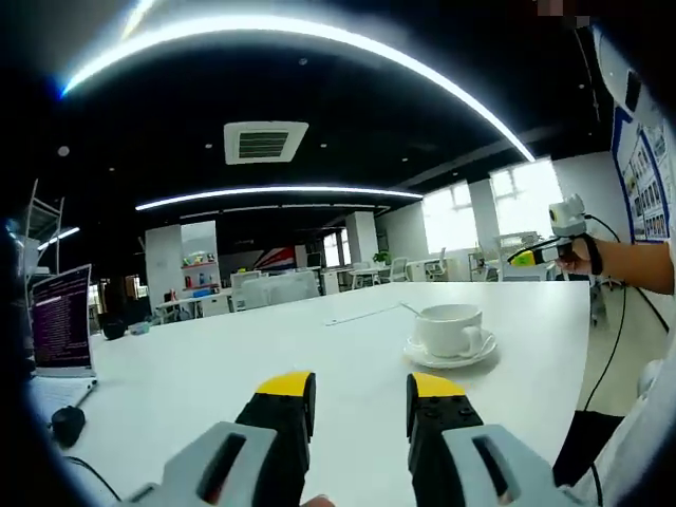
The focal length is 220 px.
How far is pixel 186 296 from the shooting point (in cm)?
308.0

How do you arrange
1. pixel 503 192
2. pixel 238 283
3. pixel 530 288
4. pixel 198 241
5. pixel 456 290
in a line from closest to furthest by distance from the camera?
pixel 530 288, pixel 456 290, pixel 238 283, pixel 198 241, pixel 503 192

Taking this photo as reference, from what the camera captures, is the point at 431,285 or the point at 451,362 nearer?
the point at 451,362

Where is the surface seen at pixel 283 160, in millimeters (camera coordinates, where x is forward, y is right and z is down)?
(2666, -978, -1559)

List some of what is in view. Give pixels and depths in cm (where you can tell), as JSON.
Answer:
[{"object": "spoon", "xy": [408, 310]}, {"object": "white coffee cup", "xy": [449, 330], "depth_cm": 26.1}, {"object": "white table", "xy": [211, 370], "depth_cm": 33.4}, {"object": "dark mouse", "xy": [66, 424]}, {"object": "open laptop", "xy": [61, 334]}]

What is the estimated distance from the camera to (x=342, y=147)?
9.356ft

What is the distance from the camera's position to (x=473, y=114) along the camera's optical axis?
207.0cm

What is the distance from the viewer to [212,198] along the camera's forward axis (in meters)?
3.605

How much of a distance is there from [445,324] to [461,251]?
5.469 meters

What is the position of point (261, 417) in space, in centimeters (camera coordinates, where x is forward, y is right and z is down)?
(6.5, -3.4, 5.3)

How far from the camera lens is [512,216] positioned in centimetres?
374.6

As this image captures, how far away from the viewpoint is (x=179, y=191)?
106.41 inches

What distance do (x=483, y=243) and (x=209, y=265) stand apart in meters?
5.700

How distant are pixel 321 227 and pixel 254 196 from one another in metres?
2.206

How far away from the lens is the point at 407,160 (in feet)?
11.430

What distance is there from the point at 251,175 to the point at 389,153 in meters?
2.260

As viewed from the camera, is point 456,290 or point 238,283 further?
point 238,283

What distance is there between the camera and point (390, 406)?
21.5 centimetres
